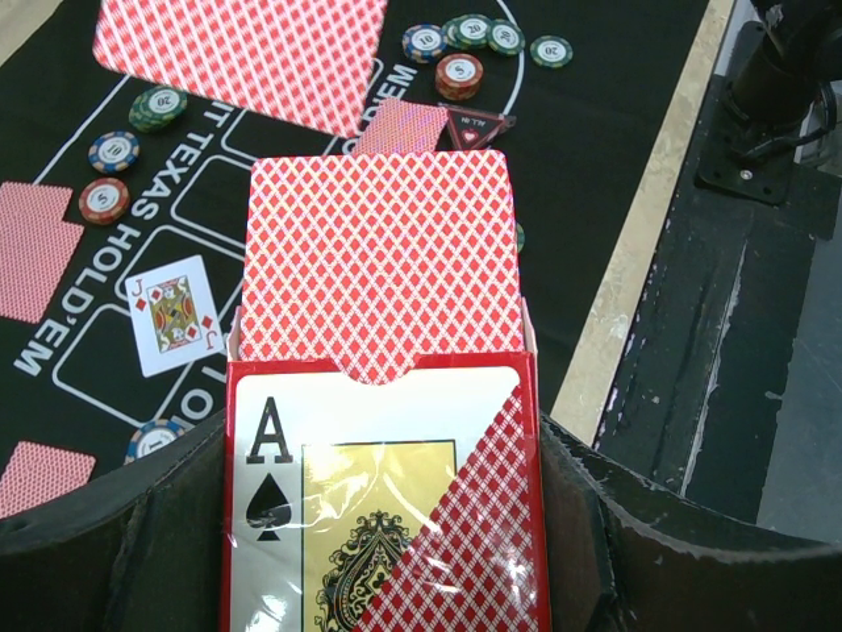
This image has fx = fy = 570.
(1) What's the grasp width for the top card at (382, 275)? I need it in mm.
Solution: About 61 mm
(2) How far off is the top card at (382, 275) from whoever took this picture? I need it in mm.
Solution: About 125 mm
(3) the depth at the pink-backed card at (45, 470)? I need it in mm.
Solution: About 390 mm
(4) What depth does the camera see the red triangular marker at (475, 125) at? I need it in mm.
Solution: About 494 mm
